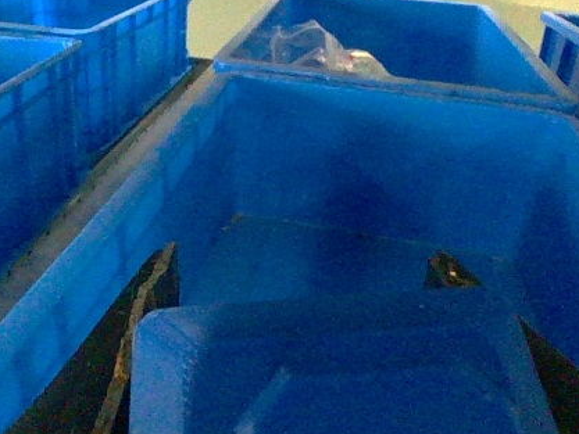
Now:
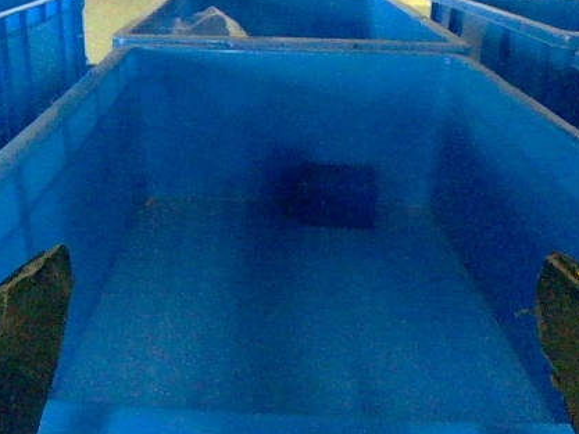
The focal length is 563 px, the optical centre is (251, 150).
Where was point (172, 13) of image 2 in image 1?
[274, 20]
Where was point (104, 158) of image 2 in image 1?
[197, 189]
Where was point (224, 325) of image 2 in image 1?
hidden
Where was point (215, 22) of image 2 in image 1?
[315, 35]
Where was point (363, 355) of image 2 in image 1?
hidden
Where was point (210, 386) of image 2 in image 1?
hidden
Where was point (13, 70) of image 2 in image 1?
[120, 70]
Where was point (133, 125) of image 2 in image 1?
[226, 149]
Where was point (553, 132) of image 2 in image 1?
out of view
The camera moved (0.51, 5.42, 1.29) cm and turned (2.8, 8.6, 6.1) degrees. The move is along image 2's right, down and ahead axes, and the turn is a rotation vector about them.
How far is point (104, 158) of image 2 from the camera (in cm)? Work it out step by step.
Match in image 1: (197, 189)
Lens distortion: small
Without the rotation = (197, 189) rotated by (-2.8, -8.6, -6.1) degrees = (116, 228)
Shift in y = 228 − 158 = 70 px
Pixels from centre = 228 − 150 = 78 px
Depth = (focal length × move down − pixels from centre × move ahead) / shift = (563 × 5.42 − 78 × 1.29) / 70 = (3051.46 − 100.62) / 70 = 2950.84 / 70 = 42.2 cm
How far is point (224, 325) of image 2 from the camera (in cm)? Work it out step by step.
Match in image 1: hidden, so can't triangulate
Depth ≈ 40.0 cm
